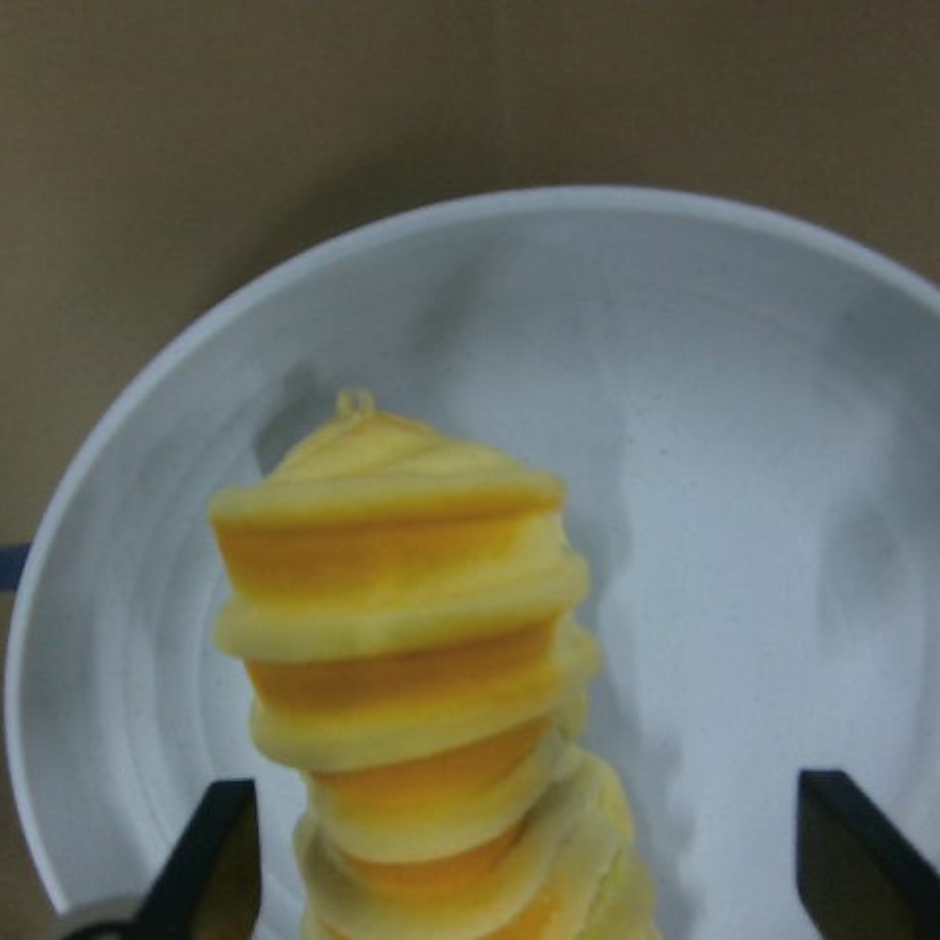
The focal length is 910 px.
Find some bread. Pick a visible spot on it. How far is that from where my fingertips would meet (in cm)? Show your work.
Where the fingertips would meet: pixel (523, 804), depth ~ 16.0 cm
Bread: pixel (412, 647), depth ~ 12.7 cm
Forward = object depth - fingertip depth = 12.7 - 16.0 = -3.3 cm
Right of the fingertips ~ -1.8 cm
Down from the fingertips ~ -3.4 cm
Distance = sqrt(forward**2 + right**2 + down**2) = sqrt((-3.3)**2 + (-1.8)**2 + (-3.4)**2) = 5.1 cm
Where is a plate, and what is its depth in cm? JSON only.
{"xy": [764, 490], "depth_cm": 16.9}
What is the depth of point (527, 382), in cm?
16.4
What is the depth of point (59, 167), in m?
0.16
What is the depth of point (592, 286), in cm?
15.3
